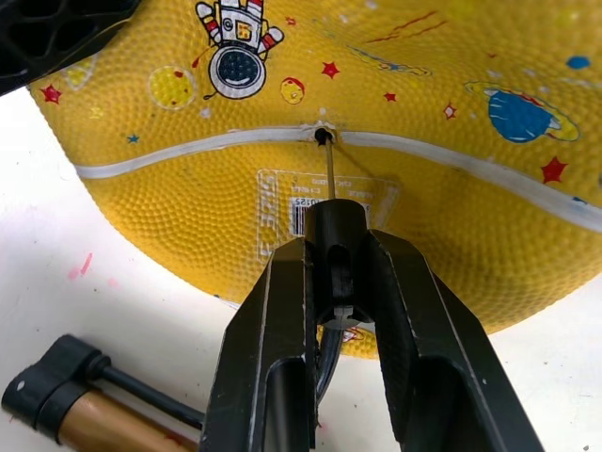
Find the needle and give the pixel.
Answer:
(328, 173)

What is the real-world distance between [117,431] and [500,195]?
21.7cm

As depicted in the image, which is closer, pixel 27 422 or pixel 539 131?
pixel 539 131

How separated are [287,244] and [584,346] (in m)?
0.167

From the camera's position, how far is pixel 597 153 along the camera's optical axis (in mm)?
69

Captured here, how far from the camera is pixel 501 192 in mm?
86

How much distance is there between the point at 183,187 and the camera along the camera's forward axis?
0.127 m

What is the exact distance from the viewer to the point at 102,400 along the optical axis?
8.10 inches

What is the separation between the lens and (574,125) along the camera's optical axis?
70 millimetres

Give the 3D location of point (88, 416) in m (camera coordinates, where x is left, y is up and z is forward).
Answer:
(0.115, -0.105, 0.197)

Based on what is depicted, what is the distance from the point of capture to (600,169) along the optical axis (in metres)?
0.070

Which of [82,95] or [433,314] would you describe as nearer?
[433,314]

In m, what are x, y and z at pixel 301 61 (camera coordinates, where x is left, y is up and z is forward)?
(0.000, 0.046, 0.105)

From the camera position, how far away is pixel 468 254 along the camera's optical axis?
9.3 cm

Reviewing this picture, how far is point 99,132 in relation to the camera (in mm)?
112

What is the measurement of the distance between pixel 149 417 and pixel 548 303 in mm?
216

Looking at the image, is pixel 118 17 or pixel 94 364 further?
pixel 94 364

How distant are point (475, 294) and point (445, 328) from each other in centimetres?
3.4
